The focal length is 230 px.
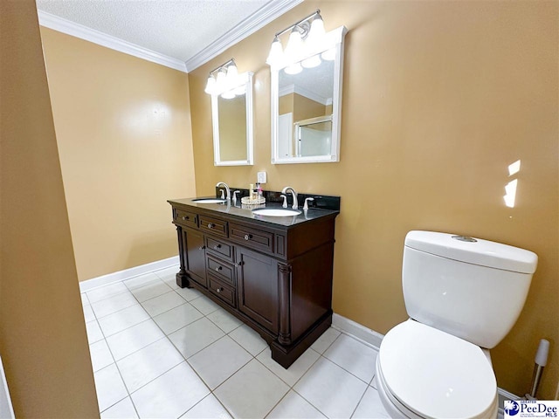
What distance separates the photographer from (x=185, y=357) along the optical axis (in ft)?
4.73

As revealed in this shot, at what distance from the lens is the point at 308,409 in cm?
113

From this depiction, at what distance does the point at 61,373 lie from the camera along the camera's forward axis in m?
0.60

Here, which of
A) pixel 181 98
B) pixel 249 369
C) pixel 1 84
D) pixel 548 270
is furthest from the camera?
pixel 181 98

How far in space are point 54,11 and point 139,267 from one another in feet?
7.64

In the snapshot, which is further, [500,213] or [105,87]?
[105,87]

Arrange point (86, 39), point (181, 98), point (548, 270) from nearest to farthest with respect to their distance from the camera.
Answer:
point (548, 270), point (86, 39), point (181, 98)

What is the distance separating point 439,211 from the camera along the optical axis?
120cm

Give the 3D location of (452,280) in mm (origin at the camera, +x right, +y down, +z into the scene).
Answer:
(776, 318, 1019)

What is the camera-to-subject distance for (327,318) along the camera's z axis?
1672 millimetres

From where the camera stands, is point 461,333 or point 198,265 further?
point 198,265

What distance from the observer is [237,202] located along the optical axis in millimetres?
2070

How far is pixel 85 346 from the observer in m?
0.64

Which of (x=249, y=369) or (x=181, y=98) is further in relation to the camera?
(x=181, y=98)

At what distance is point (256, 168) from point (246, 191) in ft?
0.87

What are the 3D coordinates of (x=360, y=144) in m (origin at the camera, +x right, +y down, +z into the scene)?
(0.51, -0.41, 1.43)

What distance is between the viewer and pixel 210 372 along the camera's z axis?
4.38ft

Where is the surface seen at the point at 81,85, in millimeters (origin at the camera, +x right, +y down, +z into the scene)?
(-1757, -1105, 2021)

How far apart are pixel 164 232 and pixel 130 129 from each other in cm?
118

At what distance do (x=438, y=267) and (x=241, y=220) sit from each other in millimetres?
1055

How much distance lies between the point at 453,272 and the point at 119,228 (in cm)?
280

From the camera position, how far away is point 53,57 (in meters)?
1.87

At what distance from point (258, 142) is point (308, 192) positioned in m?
0.68
